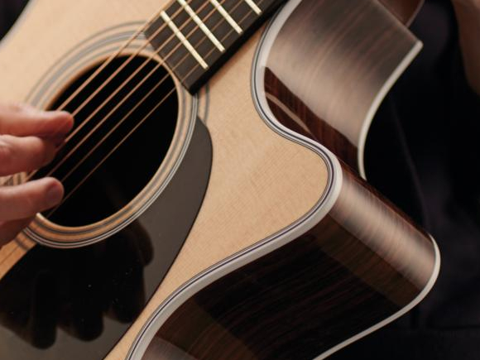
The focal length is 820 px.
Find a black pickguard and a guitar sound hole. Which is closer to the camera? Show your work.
Black pickguard: at (82, 298), depth ≈ 44.5 cm
Guitar sound hole: at (112, 138), depth ≈ 51.5 cm
Depths: 44.5 < 51.5
Closer: black pickguard
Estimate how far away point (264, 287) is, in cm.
41.9
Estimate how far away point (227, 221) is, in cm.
41.5
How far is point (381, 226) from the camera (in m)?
0.404
